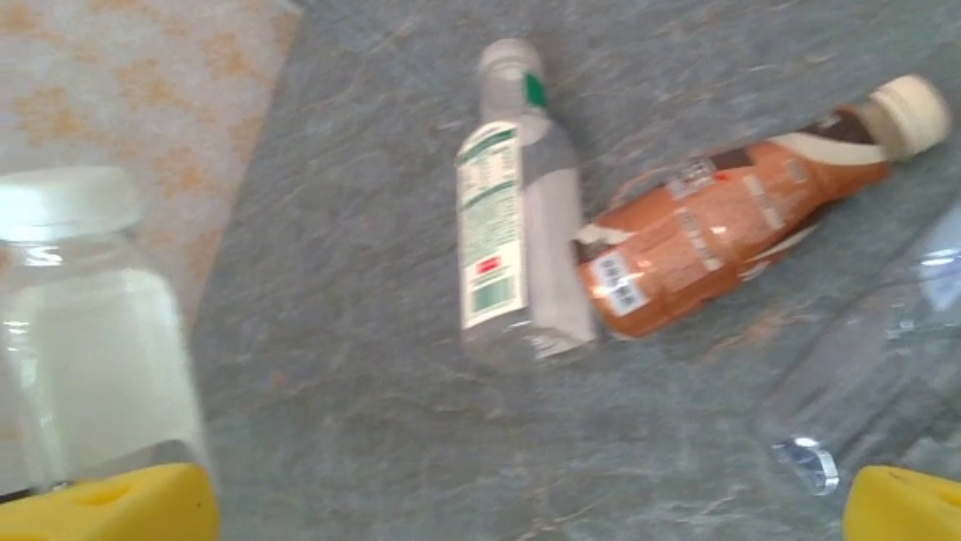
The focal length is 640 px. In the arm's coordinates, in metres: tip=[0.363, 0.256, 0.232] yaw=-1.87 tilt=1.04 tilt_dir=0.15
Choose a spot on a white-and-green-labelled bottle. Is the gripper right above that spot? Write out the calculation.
White-and-green-labelled bottle: pixel (518, 237)
Spot straight below the gripper: (852, 527)
Gap right in the image ≈ -0.111 m
Gap up in the image ≈ 0.131 m
Image right, in the arm's axes = (cos(yaw), sin(yaw)) = (cos(-1.87), sin(-1.87)) = (-0.295, -0.956)
Image up, in the arm's axes = (-sin(yaw), cos(yaw)) = (0.956, -0.295)
Move = gap right × image right + gap up × image up = -0.111 × (-0.295, -0.956) + 0.131 × (0.956, -0.295) = (0.158, 0.067) m
Goal = tip + move = (0.363, 0.256) + (0.158, 0.067) = (0.521, 0.323) m
Length of the move = √(0.158² + 0.067²) = 0.172 m
Lined up (within 0.02 m)? 0.172 ≥ 0.02, so no
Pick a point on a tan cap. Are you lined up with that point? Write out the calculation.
Tan cap: pixel (921, 114)
Spot straight below the gripper: (852, 527)
Gap right in the image ≈ 0.062 m
Gap up in the image ≈ 0.151 m
Image right, in the arm's axes = (cos(yaw), sin(yaw)) = (cos(-1.87), sin(-1.87)) = (-0.295, -0.956)
Image up, in the arm's axes = (-sin(yaw), cos(yaw)) = (0.956, -0.295)
Move = gap right × image right + gap up × image up = 0.062 × (-0.295, -0.956) + 0.151 × (0.956, -0.295) = (0.126, -0.104) m
Goal = tip + move = (0.363, 0.256) + (0.126, -0.104) = (0.489, 0.152) m
Length of the move = √(0.126² + (-0.104)²) = 0.163 m
Lined up (within 0.02 m)? 0.163 ≥ 0.02, so no
